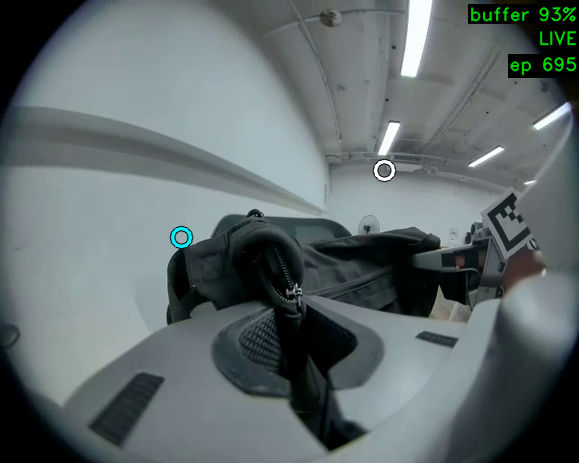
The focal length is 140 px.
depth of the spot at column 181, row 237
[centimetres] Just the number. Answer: 62
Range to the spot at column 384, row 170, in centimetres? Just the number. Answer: 339
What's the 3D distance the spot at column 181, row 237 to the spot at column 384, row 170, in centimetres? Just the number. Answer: 474
